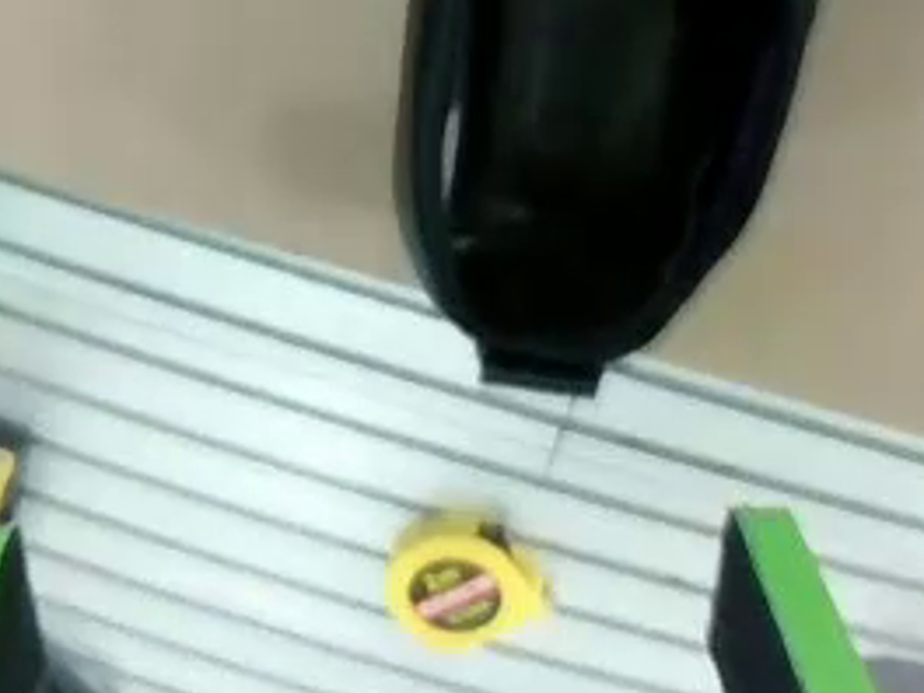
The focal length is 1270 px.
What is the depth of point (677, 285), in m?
0.23
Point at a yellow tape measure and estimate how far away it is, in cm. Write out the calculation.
Position in the image: (463, 579)
Endpoints: (390, 582), (544, 582)
Apparent span = 544 - 390 = 154 px
Actual span ≈ 6.4 cm
Distance from the camera = focal length × actual span / apparent span = 1270 × 6.4 / 154 = 52.8 cm
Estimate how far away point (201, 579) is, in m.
0.56
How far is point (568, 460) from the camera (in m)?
0.51
